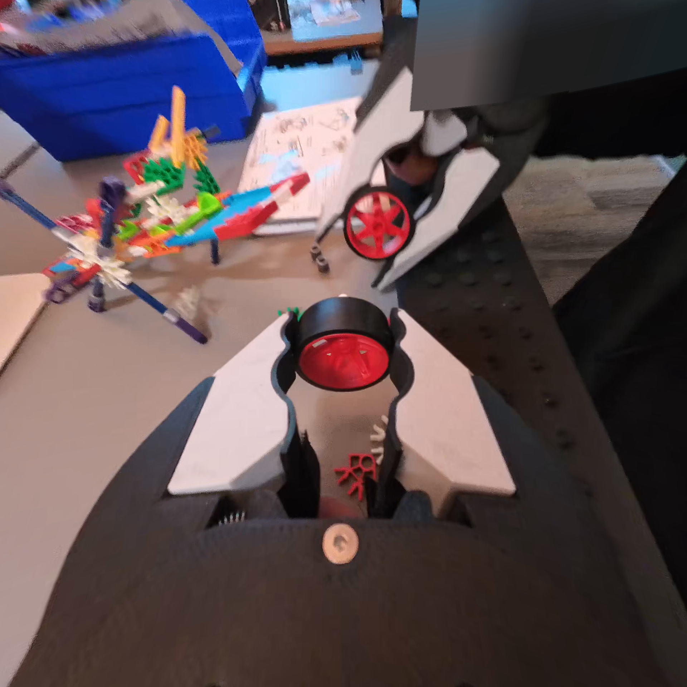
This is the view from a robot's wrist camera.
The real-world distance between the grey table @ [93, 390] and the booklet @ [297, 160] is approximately 11.2 inches.
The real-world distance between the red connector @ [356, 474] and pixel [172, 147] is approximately 10.0 inches.
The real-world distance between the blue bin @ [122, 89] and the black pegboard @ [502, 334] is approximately 18.4 inches.
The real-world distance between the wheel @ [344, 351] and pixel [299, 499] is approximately 3.5 inches.
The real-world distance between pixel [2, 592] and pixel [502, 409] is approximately 10.2 inches.
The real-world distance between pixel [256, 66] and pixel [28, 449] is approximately 19.6 inches.
